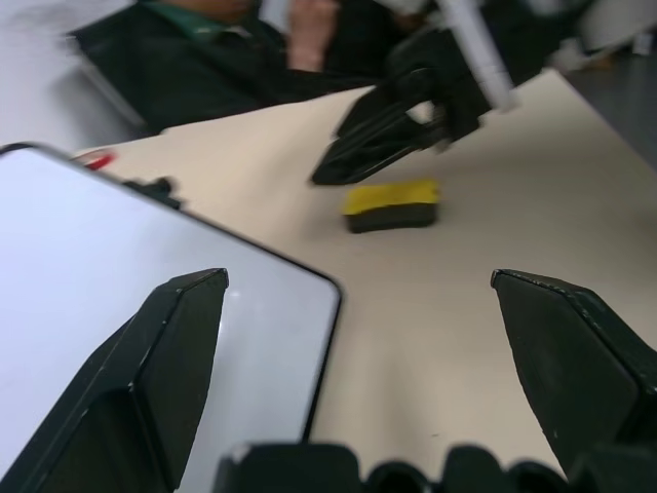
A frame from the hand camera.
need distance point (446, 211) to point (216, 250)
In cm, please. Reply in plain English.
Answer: Best guess: 17.3 cm.
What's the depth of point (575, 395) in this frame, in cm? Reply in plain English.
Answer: Roughly 7.0 cm from the viewpoint.
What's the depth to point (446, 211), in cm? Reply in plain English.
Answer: Close to 31.1 cm.
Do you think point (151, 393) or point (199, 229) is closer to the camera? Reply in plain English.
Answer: Going with point (151, 393).
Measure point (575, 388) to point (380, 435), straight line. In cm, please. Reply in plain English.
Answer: They're about 13.7 cm apart.
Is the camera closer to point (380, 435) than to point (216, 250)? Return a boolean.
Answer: True
